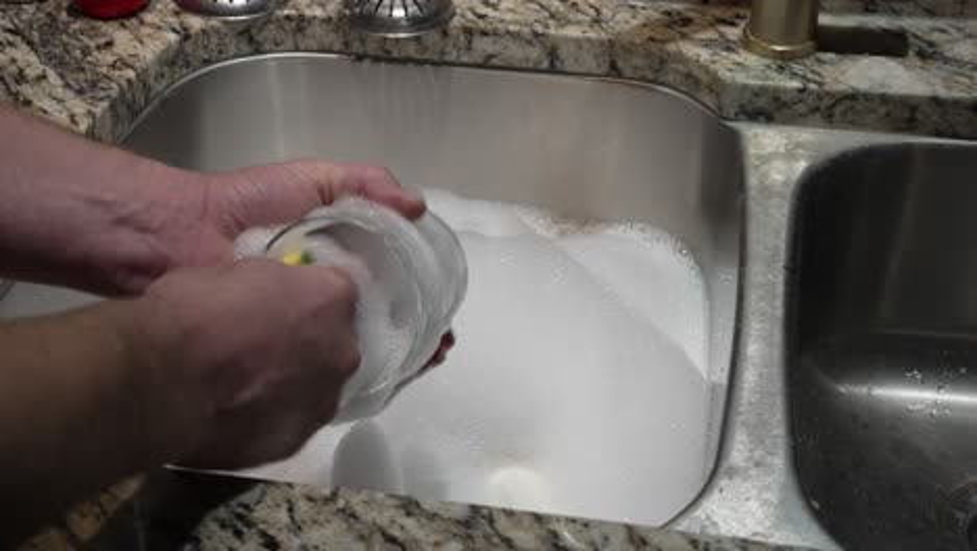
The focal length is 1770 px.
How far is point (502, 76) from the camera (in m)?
1.166
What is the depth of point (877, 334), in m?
1.113
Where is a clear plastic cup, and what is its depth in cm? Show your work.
Position in the image: (401, 278)
Edges: (368, 201), (408, 378)
Size in the image = √((408 − 368)² + (378 − 201)²) = 181 px
Physical size ≈ 9.0 cm
Depth = focal length × physical size / size in the image = 1770 × 9.0 / 181 = 88.0 cm
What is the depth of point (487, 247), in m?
1.183
